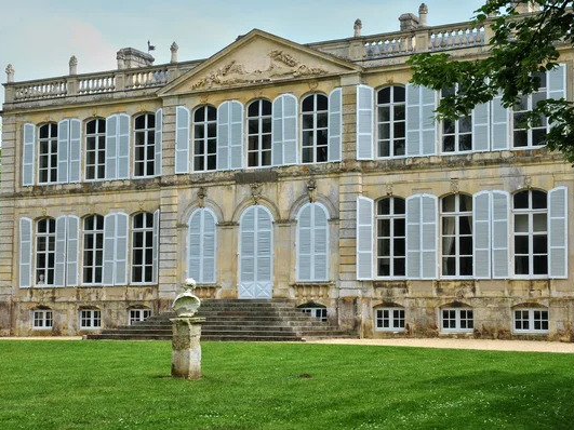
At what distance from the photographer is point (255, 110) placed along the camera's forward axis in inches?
1182

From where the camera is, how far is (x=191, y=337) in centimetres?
1484

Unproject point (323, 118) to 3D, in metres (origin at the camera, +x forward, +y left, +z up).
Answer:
(28.87, -1.07, 2.82)

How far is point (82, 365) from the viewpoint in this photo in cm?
1741

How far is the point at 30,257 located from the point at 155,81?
7257mm

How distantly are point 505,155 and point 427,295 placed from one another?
429 centimetres

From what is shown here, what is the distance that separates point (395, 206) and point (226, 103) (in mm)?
6339

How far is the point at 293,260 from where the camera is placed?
2880 centimetres

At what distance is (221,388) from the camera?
13977 mm

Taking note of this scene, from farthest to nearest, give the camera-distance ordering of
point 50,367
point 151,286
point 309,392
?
point 151,286 → point 50,367 → point 309,392

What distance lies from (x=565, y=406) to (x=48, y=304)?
23083mm

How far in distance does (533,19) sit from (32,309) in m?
24.2

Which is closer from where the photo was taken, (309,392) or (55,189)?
(309,392)

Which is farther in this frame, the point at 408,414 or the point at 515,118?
the point at 515,118

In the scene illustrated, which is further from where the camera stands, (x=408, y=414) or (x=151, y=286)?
(x=151, y=286)

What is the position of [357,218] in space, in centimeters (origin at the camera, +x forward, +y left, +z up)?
(2773, -197, -11)

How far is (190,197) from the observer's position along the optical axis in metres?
30.5

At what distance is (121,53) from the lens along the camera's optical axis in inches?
1344

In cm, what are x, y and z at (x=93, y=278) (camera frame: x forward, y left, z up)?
(3219, 629, -206)

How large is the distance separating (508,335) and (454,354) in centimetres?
712

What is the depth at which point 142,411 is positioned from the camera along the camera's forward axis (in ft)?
39.5

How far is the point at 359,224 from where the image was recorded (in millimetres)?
27702

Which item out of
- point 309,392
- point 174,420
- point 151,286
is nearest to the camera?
point 174,420
